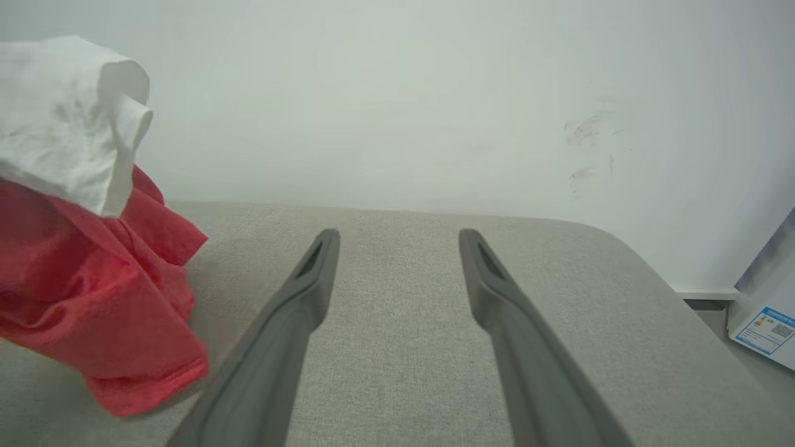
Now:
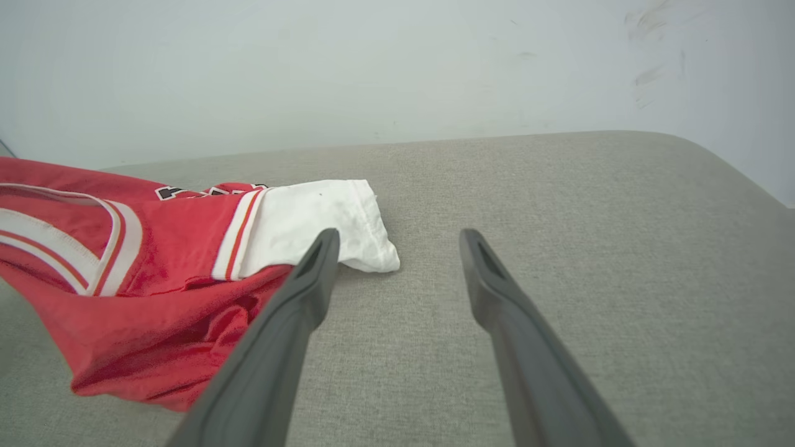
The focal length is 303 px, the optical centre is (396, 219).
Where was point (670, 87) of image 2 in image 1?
[600, 184]
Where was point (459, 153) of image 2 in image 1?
[420, 224]
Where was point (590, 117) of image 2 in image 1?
[535, 200]
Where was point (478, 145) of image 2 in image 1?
[437, 219]
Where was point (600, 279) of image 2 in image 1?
hidden
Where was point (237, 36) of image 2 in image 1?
[228, 88]
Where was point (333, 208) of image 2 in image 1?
hidden
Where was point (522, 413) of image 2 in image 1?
on the gripper
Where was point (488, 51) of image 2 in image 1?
[453, 135]
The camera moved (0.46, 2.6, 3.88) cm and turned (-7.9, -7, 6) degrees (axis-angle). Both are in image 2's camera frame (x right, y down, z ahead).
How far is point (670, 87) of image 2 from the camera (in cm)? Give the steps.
Same point in image 1: (600, 184)
Lens distortion: too large to triangulate
Depth ≈ 49.3 cm
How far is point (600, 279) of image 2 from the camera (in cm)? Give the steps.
Same point in image 1: hidden, so can't triangulate
Depth ≈ 21.4 cm
